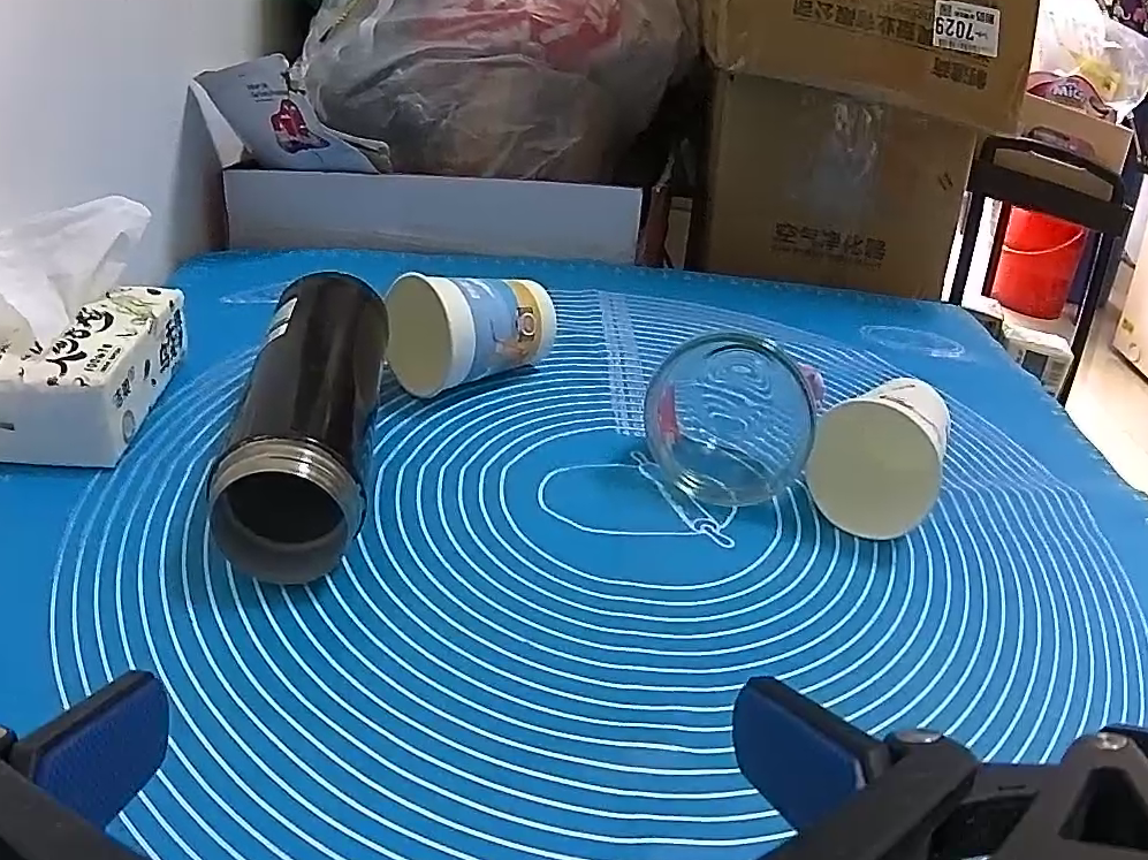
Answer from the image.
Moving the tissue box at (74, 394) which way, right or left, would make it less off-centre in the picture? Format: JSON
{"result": "right"}
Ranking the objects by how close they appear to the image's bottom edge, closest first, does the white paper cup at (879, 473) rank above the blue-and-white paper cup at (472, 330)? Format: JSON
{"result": "yes"}
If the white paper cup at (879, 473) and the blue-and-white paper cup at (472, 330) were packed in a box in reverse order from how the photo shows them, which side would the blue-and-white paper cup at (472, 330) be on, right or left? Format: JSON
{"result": "right"}
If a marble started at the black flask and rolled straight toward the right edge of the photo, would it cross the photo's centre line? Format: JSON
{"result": "yes"}
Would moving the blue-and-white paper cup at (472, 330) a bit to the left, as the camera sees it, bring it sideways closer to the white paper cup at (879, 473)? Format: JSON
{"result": "no"}
